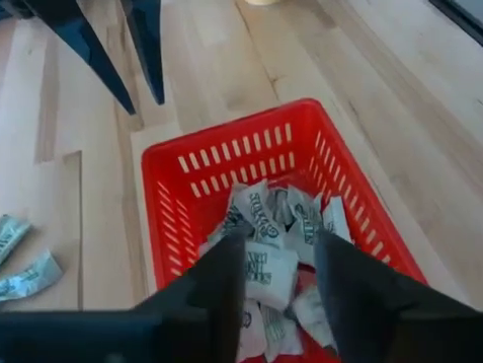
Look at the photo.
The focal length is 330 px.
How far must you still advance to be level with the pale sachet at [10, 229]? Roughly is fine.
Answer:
12 centimeters
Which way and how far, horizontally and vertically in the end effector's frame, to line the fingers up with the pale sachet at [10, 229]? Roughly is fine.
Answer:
19 centimeters to the left; 6 centimeters down
